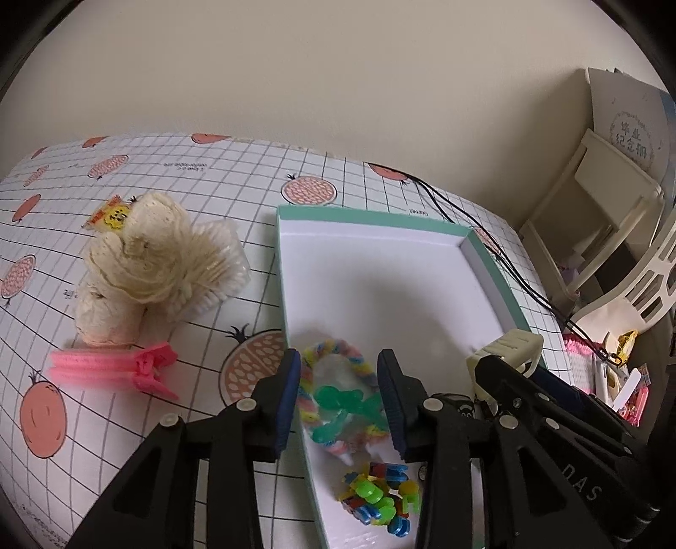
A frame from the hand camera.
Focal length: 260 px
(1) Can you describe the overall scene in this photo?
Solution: A black two-fingered gripper reaches over a table, above a white container with a teal rim that holds some colourful items. To the left lie a bundle of cream-coloured string and a pink plastic object. A plain wall is behind the table, and white chairs or similar furniture can be seen on the right.
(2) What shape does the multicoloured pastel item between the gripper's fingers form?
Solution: It forms a ring or loop.
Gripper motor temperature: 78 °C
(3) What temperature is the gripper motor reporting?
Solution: The gripper motor is reporting 78 °C.
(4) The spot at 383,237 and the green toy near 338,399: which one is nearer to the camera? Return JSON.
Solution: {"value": "green toy near 338,399"}
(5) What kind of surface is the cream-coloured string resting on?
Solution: A white tablecloth with grid lines and fruit pictures
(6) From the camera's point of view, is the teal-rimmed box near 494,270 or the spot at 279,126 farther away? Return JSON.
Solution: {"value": "spot at 279,126"}
